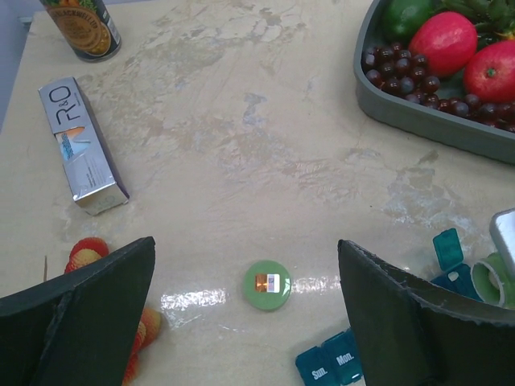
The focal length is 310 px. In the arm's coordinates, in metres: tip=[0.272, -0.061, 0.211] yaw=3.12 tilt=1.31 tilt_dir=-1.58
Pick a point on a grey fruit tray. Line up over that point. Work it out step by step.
Grey fruit tray: pixel (438, 126)
Going straight down, the gripper lands at: (260, 303)
Error right in the image ~ 0.211 m
Error up in the image ~ 0.191 m
Image right, in the arm's axes = (cos(yaw), sin(yaw)) = (cos(3.12), sin(3.12)) = (-1.000, 0.022)
Image up, in the arm's axes = (-sin(yaw), cos(yaw)) = (-0.022, -1.000)
Move = error right * image right + error up * image up = 0.211 * (-1.000, 0.022) + 0.191 * (-0.022, -1.000) = (-0.215, -0.186) m
New position = tip + move = (0.272, -0.061) + (-0.215, -0.186) = (0.057, -0.247) m
Distance to move = sqrt((-0.215)**2 + (-0.186)**2) = 0.284 m
Lined up already (within 0.02 m)? 0.284 >= 0.02, so no
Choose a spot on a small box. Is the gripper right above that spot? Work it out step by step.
Small box: pixel (97, 188)
Going straight down, the gripper lands at: (260, 303)
Error right in the image ~ -0.176 m
Error up in the image ~ 0.116 m
Image right, in the arm's axes = (cos(yaw), sin(yaw)) = (cos(3.12), sin(3.12)) = (-1.000, 0.022)
Image up, in the arm's axes = (-sin(yaw), cos(yaw)) = (-0.022, -1.000)
Move = error right * image right + error up * image up = -0.176 * (-1.000, 0.022) + 0.116 * (-0.022, -1.000) = (0.173, -0.120) m
New position = tip + move = (0.272, -0.061) + (0.173, -0.120) = (0.445, -0.181) m
Distance to move = sqrt(0.173**2 + (-0.120)**2) = 0.211 m
Lined up (within 0.02 m)? 0.211 >= 0.02, so no
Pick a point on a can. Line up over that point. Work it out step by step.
Can: pixel (84, 22)
Going straight down, the gripper lands at: (260, 303)
Error right in the image ~ -0.236 m
Error up in the image ~ 0.358 m
Image right, in the arm's axes = (cos(yaw), sin(yaw)) = (cos(3.12), sin(3.12)) = (-1.000, 0.022)
Image up, in the arm's axes = (-sin(yaw), cos(yaw)) = (-0.022, -1.000)
Move = error right * image right + error up * image up = -0.236 * (-1.000, 0.022) + 0.358 * (-0.022, -1.000) = (0.228, -0.363) m
New position = tip + move = (0.272, -0.061) + (0.228, -0.363) = (0.500, -0.424) m
Distance to move = sqrt(0.228**2 + (-0.363)**2) = 0.429 m
Lined up already (within 0.02 m)? 0.429 >= 0.02, so no
